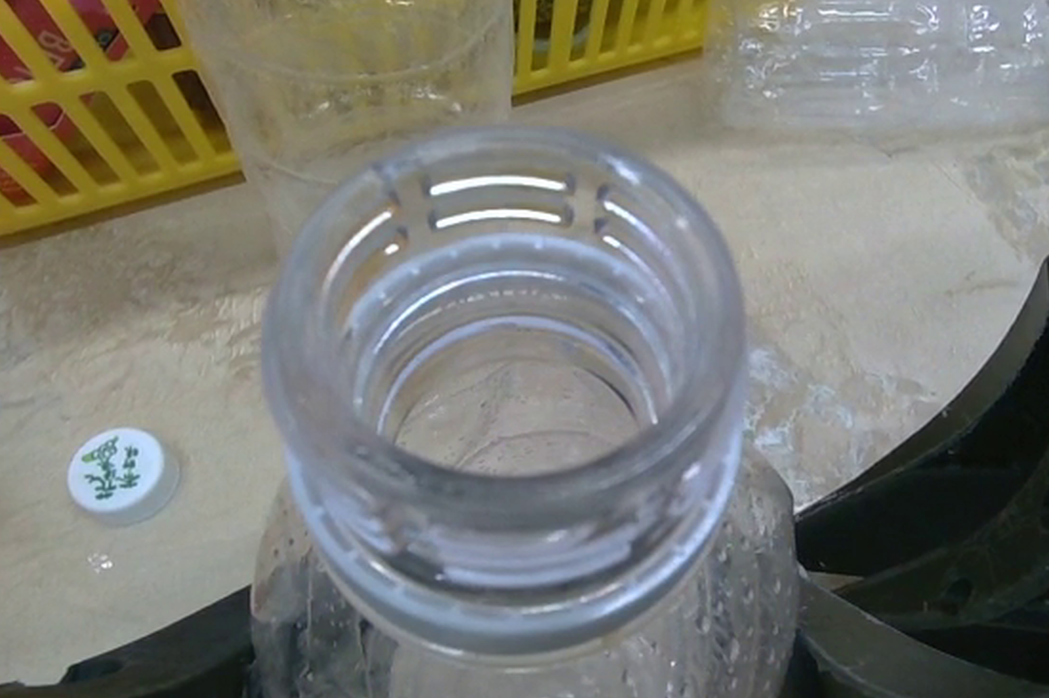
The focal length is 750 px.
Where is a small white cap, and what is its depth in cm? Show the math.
Pixel: (121, 475)
Edges: (89, 441), (155, 513)
Span in pixels = sqrt((155 - 89)^2 + (513 - 441)^2) = 98 px
Physical span: about 3.1 cm
Distance from the camera = focal length * physical span / span in pixels = 750 * 3.1 / 98 = 23.7 cm
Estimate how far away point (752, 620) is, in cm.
8.9
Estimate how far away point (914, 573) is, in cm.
16.6
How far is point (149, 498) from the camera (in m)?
0.234
